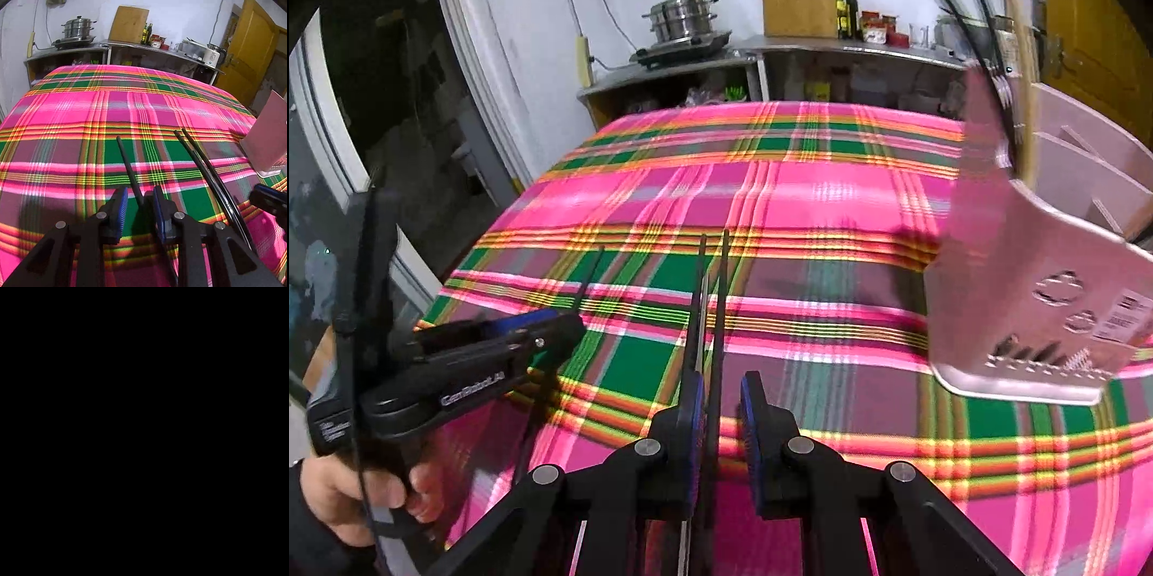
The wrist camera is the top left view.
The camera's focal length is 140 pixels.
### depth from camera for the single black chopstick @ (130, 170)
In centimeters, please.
14.3

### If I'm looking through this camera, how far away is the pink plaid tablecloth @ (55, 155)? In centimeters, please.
13.3

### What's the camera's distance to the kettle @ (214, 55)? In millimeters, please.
942

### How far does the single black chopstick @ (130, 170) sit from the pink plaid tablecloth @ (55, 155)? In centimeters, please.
9.0

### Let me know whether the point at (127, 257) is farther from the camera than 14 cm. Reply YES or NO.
NO

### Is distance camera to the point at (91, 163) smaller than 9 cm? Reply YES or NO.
NO

